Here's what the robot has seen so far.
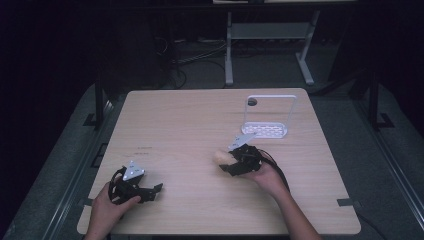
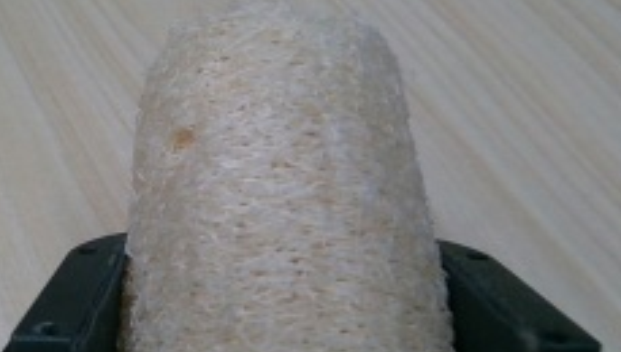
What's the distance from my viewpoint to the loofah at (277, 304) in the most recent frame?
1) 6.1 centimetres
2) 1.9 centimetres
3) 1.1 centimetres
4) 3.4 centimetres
1) 6.1 centimetres
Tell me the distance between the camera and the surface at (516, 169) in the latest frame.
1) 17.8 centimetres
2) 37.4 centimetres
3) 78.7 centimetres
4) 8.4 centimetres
1) 17.8 centimetres
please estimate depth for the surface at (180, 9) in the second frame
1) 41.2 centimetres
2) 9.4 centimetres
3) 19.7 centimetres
3) 19.7 centimetres
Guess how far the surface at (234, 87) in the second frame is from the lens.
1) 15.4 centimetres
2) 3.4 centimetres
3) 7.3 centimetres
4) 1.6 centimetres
3) 7.3 centimetres
